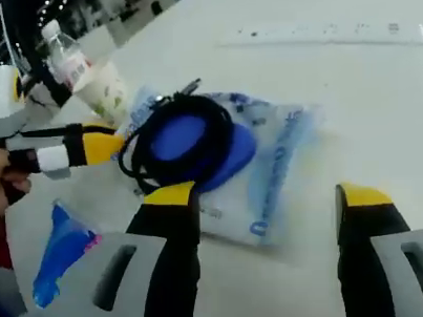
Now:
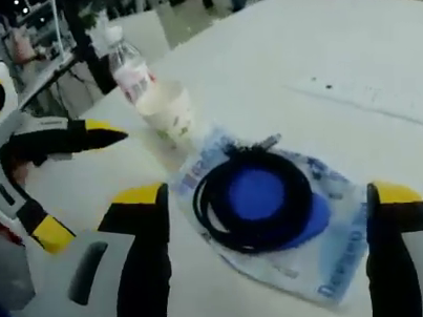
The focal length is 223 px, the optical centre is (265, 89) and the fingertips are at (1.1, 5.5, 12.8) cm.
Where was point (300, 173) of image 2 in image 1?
[221, 108]
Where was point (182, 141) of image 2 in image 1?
[117, 113]
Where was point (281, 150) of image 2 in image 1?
[203, 93]
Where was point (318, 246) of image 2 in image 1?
[245, 180]
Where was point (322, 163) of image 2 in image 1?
[245, 95]
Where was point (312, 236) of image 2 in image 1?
[237, 169]
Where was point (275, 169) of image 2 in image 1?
[198, 111]
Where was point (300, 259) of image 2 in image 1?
[226, 197]
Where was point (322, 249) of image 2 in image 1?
[250, 182]
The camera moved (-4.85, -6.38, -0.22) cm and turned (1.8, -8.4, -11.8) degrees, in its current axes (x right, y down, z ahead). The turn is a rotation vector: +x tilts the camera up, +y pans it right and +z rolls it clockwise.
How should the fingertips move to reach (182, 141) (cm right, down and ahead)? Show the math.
Same point in image 1: (117, 113)
Lens distortion: too large to triangulate
Depth by eye ≈ 26.5 cm
Right of the camera ≈ -10.6 cm
Down from the camera ≈ 6.6 cm
From the fingertips = (right, down, depth) - fingertips = (-10.6, 6.6, 26.5) - (1.1, 5.5, 12.8) = (-11.7, 1.1, 13.7) cm
Between the fingers? no
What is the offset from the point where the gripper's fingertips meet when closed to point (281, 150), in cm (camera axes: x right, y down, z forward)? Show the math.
Same point in image 1: (203, 93)
Lens distortion: small
Corrected for the turn = (203, 93) rotated by (-1.8, 8.4, 11.8) degrees = (237, 91)
Shift in y = 91 - 150 = -59 px
Pixels from centre = 91 - 89 = 2 px
Depth = (focal length * move down - pixels from centre * move ahead) / shift = (223 * (-6.38) - 2 * (-0.22)) / (-59) = (-1422.74 - (-0.44)) / (-59) = -1422.3 / (-59) = 24.1 cm
Right of the camera ≈ 1.8 cm
Down from the camera ≈ 6.8 cm
From the fingertips = (right, down, depth) - fingertips = (1.8, 6.8, 24.1) - (1.1, 5.5, 12.8) = (0.7, 1.3, 11.3) cm
Between the fingers? no
